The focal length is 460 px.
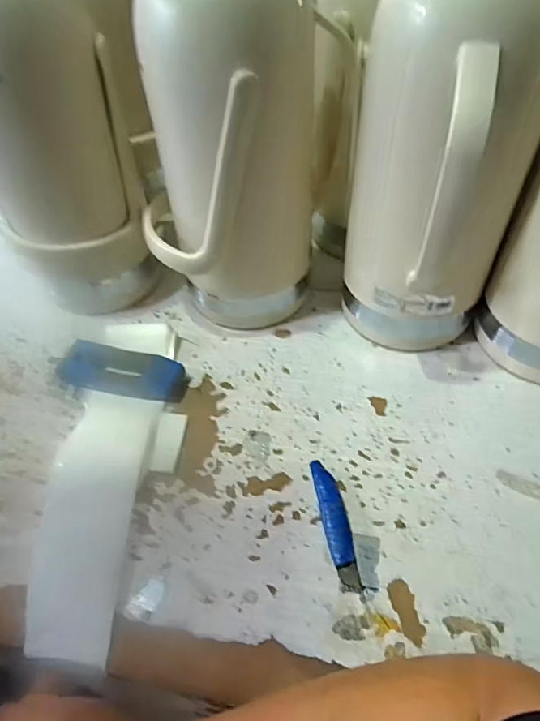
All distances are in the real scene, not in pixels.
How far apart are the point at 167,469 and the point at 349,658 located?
22.5 cm

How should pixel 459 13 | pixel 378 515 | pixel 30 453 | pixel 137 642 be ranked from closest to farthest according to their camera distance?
pixel 459 13
pixel 137 642
pixel 378 515
pixel 30 453

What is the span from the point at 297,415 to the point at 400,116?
287 millimetres

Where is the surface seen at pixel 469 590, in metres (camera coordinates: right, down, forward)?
(0.163, 0.188, 0.372)

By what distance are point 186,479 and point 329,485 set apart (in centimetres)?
13.8

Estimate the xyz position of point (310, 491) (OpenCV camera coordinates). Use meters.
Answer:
(0.038, 0.124, 0.432)

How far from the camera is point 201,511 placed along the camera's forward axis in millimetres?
426

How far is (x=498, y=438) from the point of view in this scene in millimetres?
461

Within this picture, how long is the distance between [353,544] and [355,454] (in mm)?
90

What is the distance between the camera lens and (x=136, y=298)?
2.022 feet

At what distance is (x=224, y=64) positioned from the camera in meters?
0.403

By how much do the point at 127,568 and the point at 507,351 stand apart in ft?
1.453

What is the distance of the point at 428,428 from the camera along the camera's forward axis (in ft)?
1.554

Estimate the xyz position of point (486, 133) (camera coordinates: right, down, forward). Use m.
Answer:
(0.145, -0.152, 0.317)

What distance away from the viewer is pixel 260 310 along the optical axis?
22.29 inches

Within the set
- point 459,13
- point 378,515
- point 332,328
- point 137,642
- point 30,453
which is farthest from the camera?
point 332,328

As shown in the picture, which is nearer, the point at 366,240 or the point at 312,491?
the point at 312,491

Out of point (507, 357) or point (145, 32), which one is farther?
point (507, 357)

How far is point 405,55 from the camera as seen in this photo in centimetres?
34.7

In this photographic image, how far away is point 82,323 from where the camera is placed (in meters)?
0.596

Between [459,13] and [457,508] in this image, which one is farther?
[457,508]

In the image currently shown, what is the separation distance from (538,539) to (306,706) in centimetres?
24.5

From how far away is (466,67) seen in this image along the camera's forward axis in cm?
31.9
